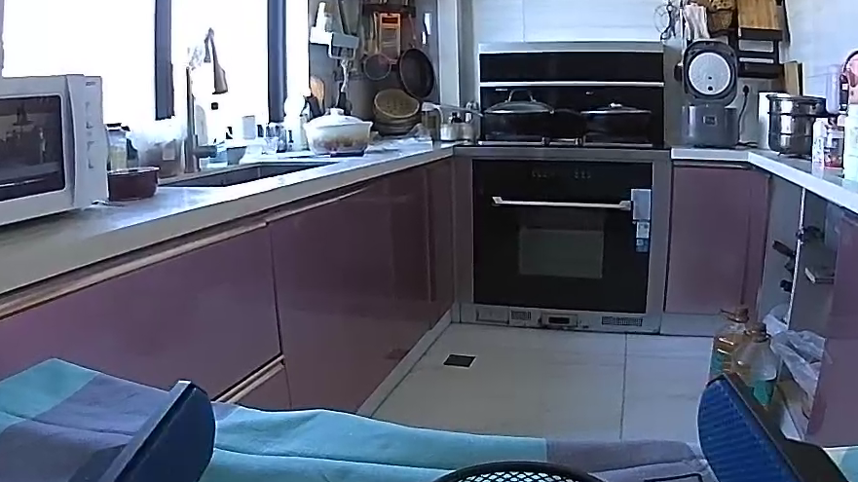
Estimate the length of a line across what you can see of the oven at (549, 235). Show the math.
True size: about 80.9 cm
Endpoints: (473, 231), (665, 242)
Size in pixels = sqrt((665 - 473)^2 + (242 - 231)^2) = 192 px
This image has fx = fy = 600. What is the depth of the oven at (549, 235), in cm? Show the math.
Depth = focal length * true size / size in pixels = 600 * 80.9 / 192 = 252.8 cm
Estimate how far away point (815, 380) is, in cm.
128.5
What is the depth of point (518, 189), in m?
2.463
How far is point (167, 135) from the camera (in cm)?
151.1
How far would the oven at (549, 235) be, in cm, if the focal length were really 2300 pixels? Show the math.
Depth = focal length * true size / size in pixels = 2300 * 80.9 / 192 = 969.1 cm
